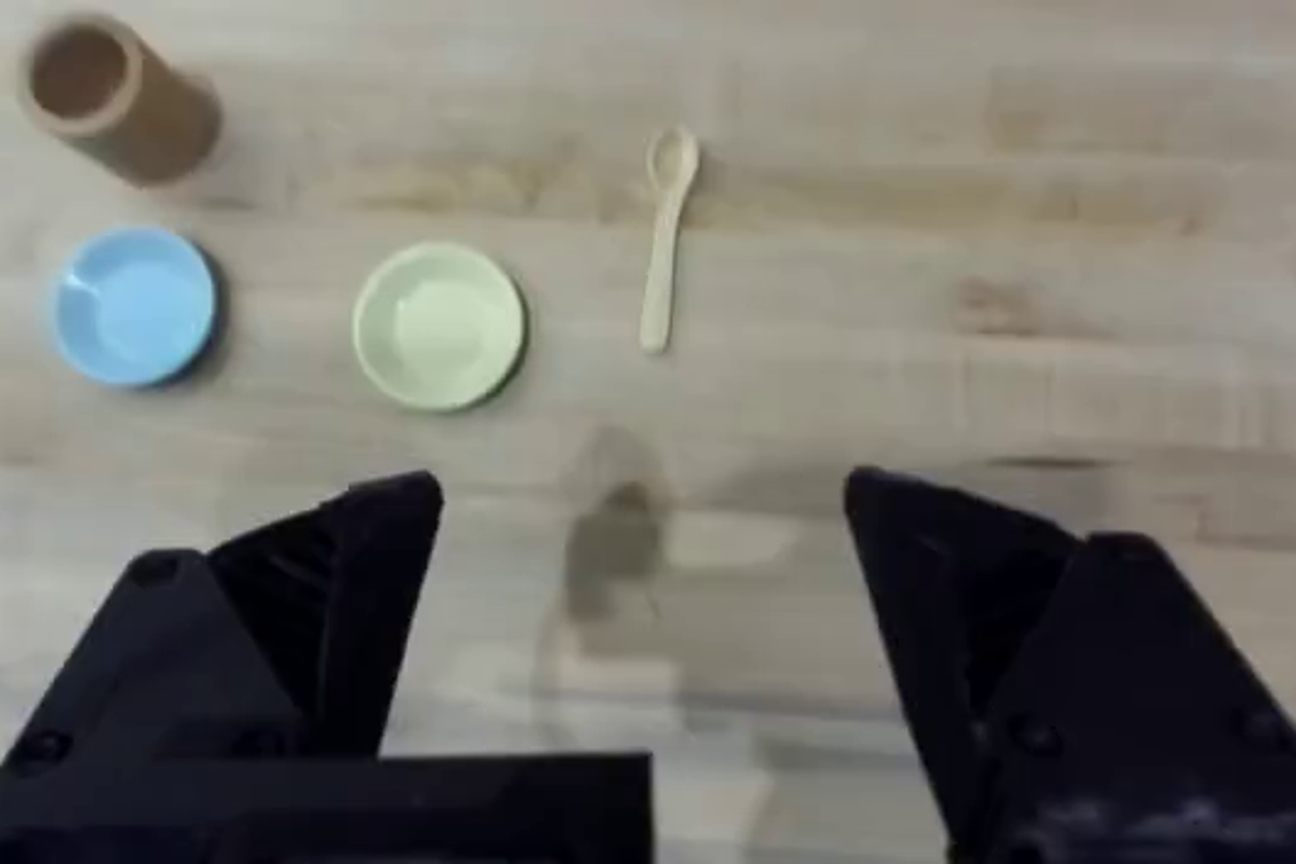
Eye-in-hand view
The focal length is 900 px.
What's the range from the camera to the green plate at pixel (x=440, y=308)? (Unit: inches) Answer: It's about 16.7 in away.
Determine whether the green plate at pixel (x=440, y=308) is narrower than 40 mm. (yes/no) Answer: No.
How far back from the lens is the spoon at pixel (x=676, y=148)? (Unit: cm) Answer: Approximately 43.0 cm.
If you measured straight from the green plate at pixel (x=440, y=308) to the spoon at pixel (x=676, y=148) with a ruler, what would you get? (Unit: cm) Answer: Roughly 13.6 cm.
